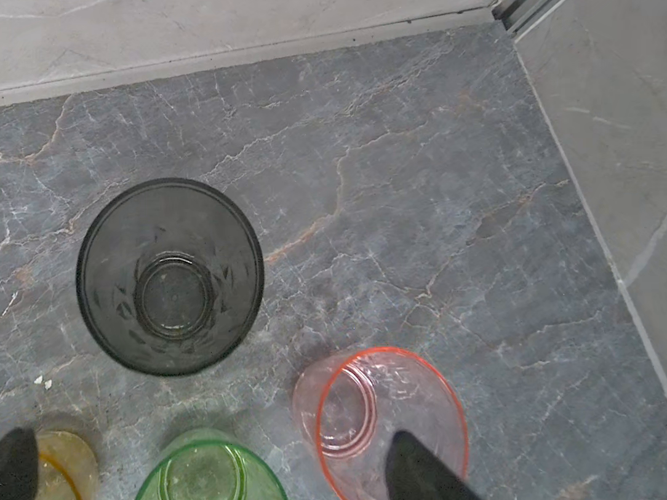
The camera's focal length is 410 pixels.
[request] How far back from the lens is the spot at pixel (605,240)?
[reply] 501 millimetres.
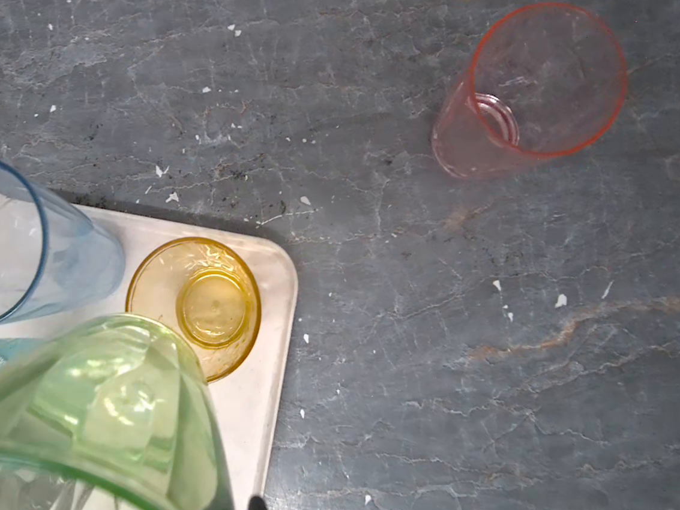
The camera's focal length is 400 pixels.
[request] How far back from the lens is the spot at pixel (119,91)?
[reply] 322 millimetres.
